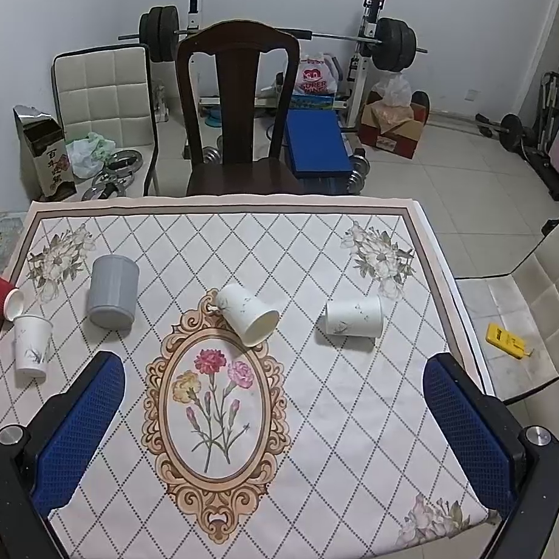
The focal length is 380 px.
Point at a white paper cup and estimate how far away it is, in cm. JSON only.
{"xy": [250, 318], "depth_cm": 54.2}
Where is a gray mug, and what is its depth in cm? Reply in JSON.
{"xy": [112, 299], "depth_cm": 53.9}
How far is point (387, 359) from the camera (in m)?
0.583
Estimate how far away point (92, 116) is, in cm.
130.7
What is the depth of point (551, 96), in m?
2.147
